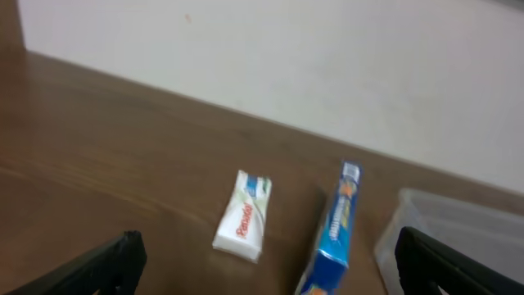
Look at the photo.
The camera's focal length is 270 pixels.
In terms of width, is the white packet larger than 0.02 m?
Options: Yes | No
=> Yes
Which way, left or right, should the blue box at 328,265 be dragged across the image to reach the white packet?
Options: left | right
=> left
